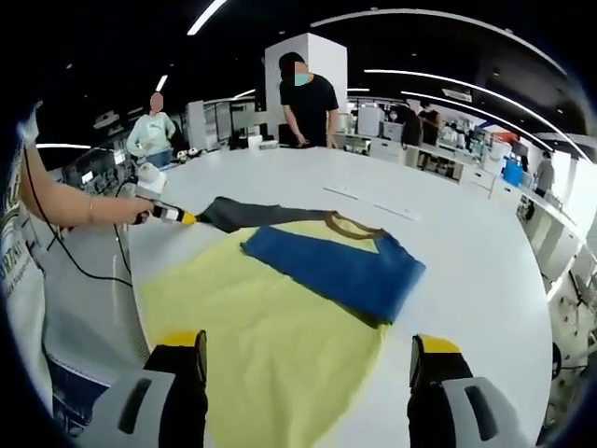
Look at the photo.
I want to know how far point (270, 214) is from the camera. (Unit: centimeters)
46.4 centimeters.
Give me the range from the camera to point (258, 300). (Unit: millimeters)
260 millimeters.
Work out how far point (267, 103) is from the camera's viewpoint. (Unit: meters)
2.904 meters.
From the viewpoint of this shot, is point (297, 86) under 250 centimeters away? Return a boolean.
True
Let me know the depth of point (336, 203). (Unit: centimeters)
51.0 centimeters.
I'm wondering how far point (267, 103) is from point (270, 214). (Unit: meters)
3.506 meters.
